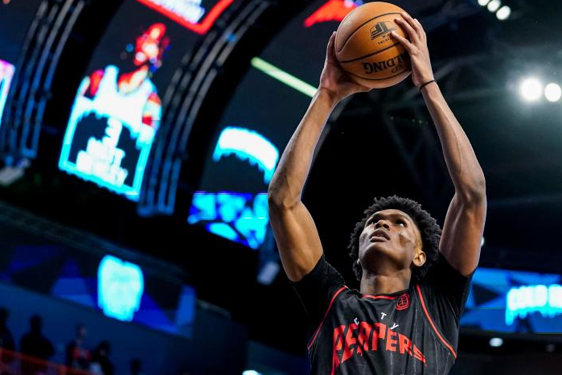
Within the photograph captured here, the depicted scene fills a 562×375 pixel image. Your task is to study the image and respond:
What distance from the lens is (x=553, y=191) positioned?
47.5 ft

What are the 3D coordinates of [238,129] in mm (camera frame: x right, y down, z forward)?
(-517, -699, 13071)

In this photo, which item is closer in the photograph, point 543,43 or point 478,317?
point 543,43

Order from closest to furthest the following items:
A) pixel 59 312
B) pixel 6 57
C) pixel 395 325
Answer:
pixel 395 325 → pixel 6 57 → pixel 59 312

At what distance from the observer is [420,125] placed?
13.7 meters

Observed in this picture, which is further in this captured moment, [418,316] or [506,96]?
[506,96]

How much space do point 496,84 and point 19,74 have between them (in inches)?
208

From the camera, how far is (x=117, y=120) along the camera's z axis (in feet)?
39.3

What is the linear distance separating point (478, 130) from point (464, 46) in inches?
63.4

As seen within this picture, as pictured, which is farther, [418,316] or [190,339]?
[190,339]

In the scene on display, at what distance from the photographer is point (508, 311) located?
14311 millimetres

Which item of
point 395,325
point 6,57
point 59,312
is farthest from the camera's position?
point 59,312

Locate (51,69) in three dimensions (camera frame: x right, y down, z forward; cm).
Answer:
(-232, -119, 1090)

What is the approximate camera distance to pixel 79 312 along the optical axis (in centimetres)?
1368

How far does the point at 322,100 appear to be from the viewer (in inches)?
148

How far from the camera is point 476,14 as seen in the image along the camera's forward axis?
12.4 m

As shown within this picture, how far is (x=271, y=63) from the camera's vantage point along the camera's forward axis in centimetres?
1273

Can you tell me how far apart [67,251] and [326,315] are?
9.83 meters

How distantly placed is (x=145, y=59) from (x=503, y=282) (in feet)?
18.5

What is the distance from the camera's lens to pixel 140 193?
1228 cm

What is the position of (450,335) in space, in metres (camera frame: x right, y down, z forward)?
(0.57, 0.50, 3.59)

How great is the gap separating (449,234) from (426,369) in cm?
46

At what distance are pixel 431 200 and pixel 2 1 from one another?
590cm
